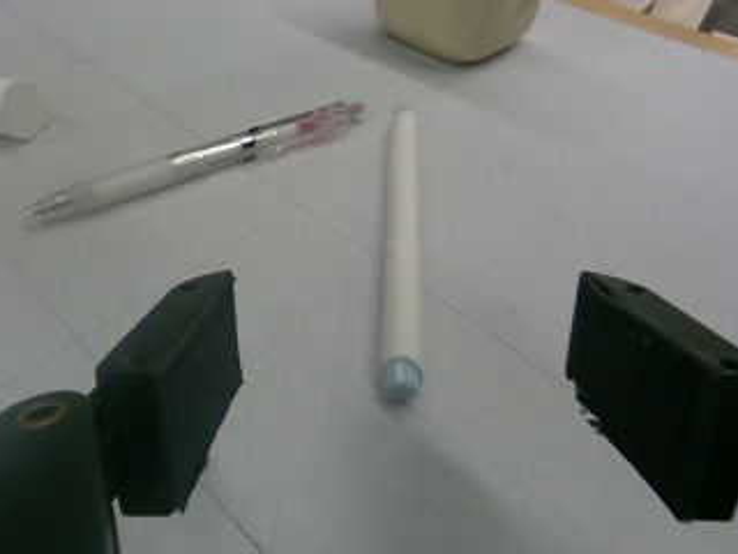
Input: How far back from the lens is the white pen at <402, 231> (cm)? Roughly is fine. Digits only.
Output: 18
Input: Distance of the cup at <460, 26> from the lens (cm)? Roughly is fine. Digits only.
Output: 27
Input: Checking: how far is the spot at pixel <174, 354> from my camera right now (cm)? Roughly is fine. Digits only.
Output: 7
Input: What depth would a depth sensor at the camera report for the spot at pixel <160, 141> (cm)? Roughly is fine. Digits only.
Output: 22
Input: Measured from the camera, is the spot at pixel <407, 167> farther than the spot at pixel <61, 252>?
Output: Yes.
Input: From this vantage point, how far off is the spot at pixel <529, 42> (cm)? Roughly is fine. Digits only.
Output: 32
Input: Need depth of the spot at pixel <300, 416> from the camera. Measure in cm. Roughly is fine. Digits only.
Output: 14
